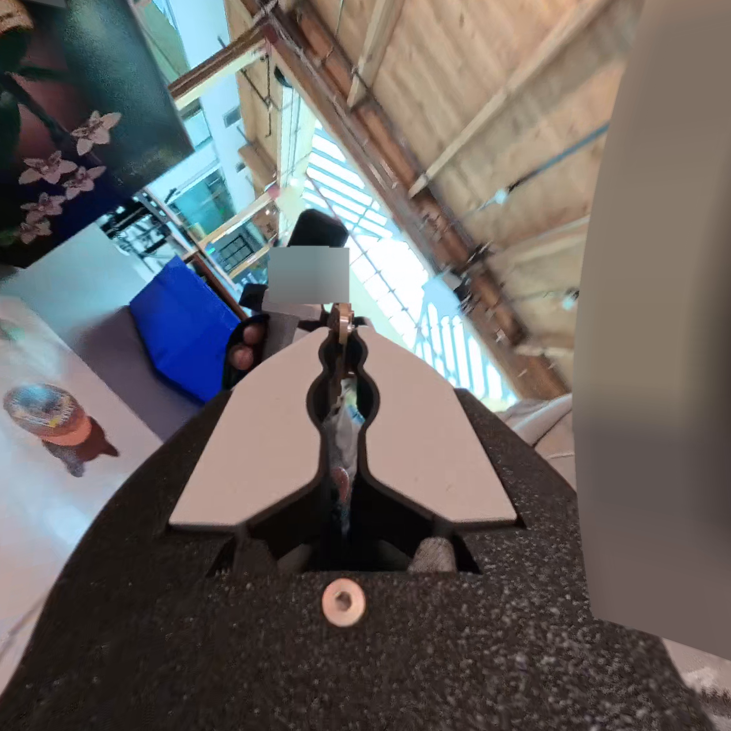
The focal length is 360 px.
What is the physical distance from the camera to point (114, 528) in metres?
0.062

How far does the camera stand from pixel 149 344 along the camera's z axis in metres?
0.421

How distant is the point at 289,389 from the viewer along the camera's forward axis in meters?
0.095

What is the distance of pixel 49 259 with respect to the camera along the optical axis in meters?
0.367

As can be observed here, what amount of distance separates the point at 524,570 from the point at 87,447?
0.840 feet

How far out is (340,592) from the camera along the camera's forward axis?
5.2cm

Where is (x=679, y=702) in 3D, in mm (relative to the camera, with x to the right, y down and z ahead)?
(38, 41, 47)

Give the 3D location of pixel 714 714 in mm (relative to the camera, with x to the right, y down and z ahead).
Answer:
(176, 177, 198)

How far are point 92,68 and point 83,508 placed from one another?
25.0 centimetres

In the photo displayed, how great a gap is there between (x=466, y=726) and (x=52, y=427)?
25.3 centimetres

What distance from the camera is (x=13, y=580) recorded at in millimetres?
129

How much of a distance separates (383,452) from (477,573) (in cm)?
2.8

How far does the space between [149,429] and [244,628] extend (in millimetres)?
309

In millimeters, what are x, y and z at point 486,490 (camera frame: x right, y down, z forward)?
(23, 24, 71)

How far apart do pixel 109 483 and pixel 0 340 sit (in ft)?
0.379

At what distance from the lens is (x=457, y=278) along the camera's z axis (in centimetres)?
417.9

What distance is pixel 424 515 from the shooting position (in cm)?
6.6

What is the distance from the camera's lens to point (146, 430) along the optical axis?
0.977ft
